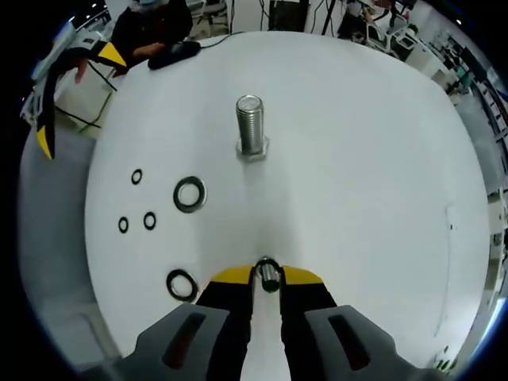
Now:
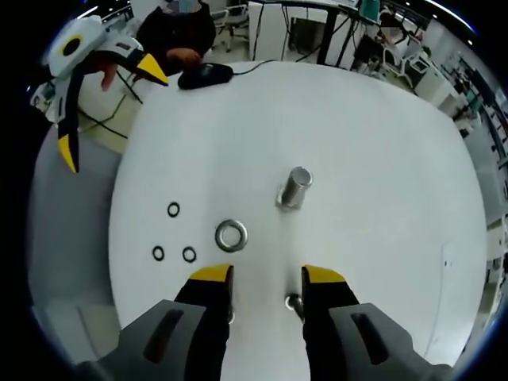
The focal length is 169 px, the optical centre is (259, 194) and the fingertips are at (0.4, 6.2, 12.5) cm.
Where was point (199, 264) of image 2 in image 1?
[159, 229]
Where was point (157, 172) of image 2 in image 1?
[125, 146]
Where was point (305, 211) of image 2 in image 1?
[273, 160]
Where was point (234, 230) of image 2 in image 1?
[193, 187]
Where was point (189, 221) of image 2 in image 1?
[150, 186]
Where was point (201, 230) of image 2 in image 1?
[161, 193]
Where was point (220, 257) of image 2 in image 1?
[179, 219]
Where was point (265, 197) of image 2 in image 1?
[227, 150]
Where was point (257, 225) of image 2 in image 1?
[218, 180]
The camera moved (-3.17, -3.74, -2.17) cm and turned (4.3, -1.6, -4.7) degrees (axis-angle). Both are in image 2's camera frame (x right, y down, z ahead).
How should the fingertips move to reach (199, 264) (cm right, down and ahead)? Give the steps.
In image 1: (159, 229)
Lens distortion: too large to triangulate
Depth: about 16.4 cm
Right of the camera: about -6.5 cm
Down from the camera: about 7.6 cm
From the fingertips = (right, down, depth) - fingertips = (-6.5, 7.6, 16.4) - (0.4, 6.2, 12.5) = (-6.9, 1.4, 3.9) cm
Between the fingers? no
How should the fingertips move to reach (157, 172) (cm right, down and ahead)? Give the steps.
In image 1: (125, 146)
Lens distortion: too large to triangulate
Depth: about 20.0 cm
Right of the camera: about -13.9 cm
Down from the camera: about -3.0 cm
From the fingertips = (right, down, depth) - fingertips = (-13.9, -3.0, 20.0) - (0.4, 6.2, 12.5) = (-14.3, -9.2, 7.5) cm
Between the fingers? no
